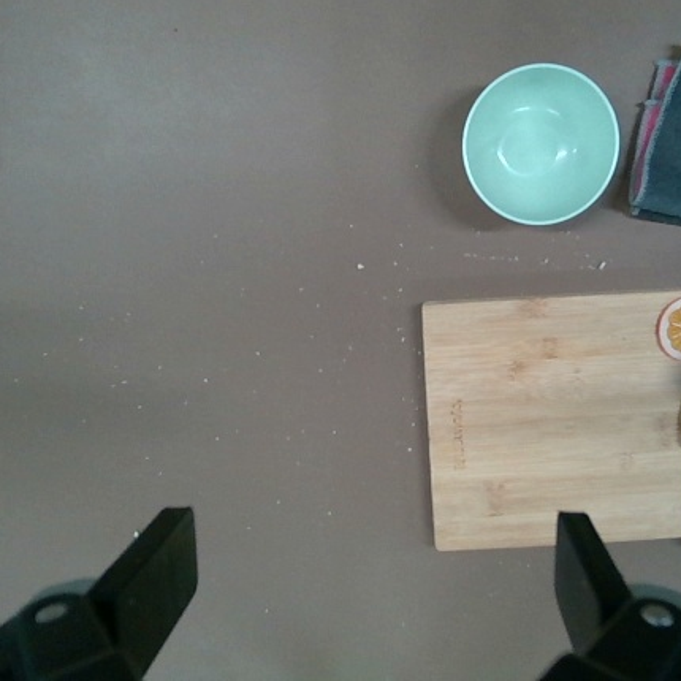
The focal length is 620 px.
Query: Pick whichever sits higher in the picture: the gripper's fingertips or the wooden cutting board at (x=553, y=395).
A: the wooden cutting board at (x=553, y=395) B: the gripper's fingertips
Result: A
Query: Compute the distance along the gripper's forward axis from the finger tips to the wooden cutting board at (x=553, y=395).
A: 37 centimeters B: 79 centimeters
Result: A
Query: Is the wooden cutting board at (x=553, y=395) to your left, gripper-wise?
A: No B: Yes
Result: A
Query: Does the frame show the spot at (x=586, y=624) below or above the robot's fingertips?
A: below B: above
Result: A
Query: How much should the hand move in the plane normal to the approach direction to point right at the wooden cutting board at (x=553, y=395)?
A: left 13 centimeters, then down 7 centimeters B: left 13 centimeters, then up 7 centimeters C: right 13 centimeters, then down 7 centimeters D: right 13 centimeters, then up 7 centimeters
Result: C
